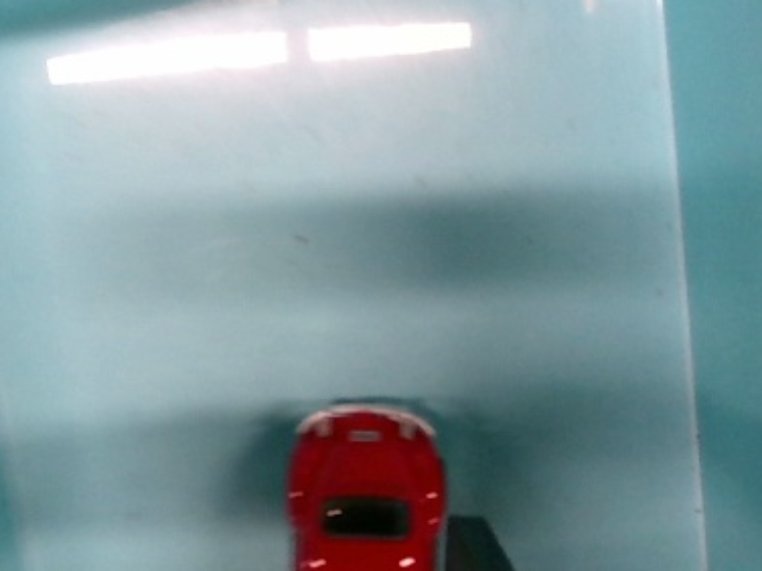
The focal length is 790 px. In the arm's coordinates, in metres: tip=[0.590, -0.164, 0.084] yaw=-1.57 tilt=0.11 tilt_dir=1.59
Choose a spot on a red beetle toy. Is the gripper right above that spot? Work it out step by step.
Red beetle toy: at (365, 480)
Spot straight below the gripper: (267, 408)
Offset right in the picture: about 0.030 m
Offset up in the picture: about -0.004 m
Picture right, in the arm's axes = (cos(yaw), sin(yaw)) = (cos(-1.57), sin(-1.57)) = (0.001, -1.000)
Picture up, in the arm's axes = (-sin(yaw), cos(yaw)) = (1.000, 0.001)
Move = offset right * picture right + offset up * picture up = 0.030 * (0.001, -1.000) + (-0.004) * (1.000, 0.001) = (-0.004, -0.030) m
Goal = tip + move = (0.590, -0.164) + (-0.004, -0.030) = (0.586, -0.194) m
Distance to move = sqrt((-0.004)^2 + (-0.030)^2) = 0.030 m
Lined up (within 0.02 m)? 0.030 >= 0.02, so no
